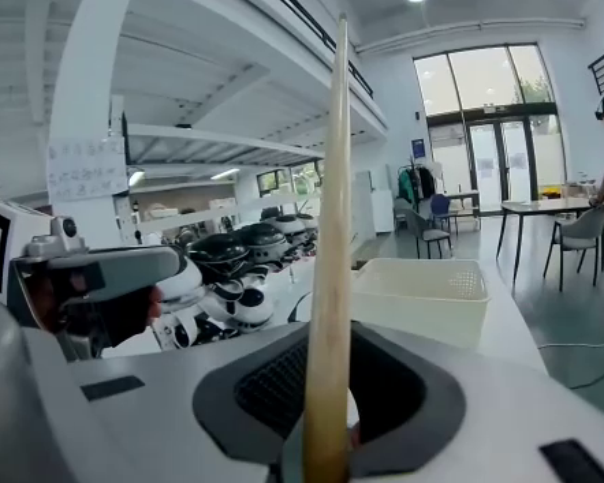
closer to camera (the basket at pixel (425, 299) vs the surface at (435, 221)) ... the basket at pixel (425, 299)
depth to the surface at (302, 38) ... 1.41 m
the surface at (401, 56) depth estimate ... 3.68 m
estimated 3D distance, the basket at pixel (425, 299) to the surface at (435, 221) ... 4.44 m
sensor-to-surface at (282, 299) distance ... 1.74 m
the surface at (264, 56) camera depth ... 1.33 m
